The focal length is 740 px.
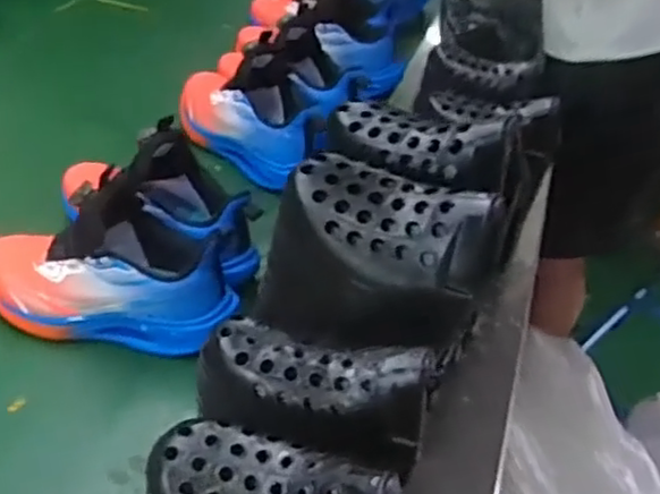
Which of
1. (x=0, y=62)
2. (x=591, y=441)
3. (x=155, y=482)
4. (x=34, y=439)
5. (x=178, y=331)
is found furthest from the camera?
(x=0, y=62)

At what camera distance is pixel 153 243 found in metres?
0.717

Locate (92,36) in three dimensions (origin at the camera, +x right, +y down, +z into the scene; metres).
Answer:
(-0.428, -0.377, 1.341)

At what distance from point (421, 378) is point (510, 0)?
0.981 meters

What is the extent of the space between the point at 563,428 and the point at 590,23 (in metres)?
0.614

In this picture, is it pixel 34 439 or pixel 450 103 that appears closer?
pixel 34 439

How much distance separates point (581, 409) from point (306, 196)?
75.2 cm

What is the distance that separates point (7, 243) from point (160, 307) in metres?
0.174

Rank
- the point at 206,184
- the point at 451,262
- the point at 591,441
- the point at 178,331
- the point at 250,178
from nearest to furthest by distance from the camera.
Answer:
1. the point at 451,262
2. the point at 178,331
3. the point at 206,184
4. the point at 250,178
5. the point at 591,441

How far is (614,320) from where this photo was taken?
1.834 metres

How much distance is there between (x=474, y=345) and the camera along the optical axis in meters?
0.712

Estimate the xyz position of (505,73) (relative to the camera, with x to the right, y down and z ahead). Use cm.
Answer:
(22.1, -22.0, 96.4)

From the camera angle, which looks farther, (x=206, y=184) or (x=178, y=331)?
(x=206, y=184)

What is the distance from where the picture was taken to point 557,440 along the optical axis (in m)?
1.100

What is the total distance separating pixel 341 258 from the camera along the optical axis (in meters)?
0.517

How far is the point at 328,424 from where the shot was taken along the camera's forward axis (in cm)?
43.5

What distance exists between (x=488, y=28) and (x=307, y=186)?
2.966 feet

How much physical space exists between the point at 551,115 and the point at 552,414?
0.546 metres

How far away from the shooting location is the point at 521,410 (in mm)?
1143

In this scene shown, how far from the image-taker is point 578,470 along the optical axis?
1079 millimetres

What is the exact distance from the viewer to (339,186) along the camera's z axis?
1.738ft

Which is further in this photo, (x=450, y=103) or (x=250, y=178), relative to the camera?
(x=250, y=178)

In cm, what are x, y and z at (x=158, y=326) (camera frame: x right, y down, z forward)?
(-16.2, 7.5, 68.9)
